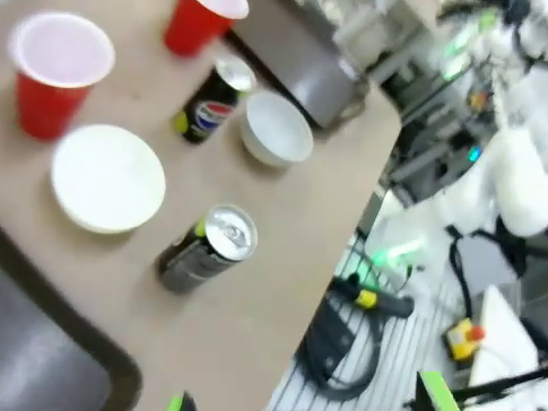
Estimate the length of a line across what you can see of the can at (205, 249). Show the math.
Actual span ≈ 4.2 cm
Edge pixels: (188, 231), (224, 270)
Apparent span = √((224 − 188)² + (270 − 231)²) = 53 px
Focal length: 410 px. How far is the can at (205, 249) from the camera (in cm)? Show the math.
Depth = focal length × actual span ÷ apparent span = 410 × 4.2 ÷ 53 = 32.5 cm
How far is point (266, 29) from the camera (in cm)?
60.7
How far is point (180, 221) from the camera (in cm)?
42.8
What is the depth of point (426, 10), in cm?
123.8
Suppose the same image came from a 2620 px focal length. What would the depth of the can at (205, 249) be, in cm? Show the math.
Depth = focal length × actual span ÷ apparent span = 2620 × 4.2 ÷ 53 = 207.6 cm
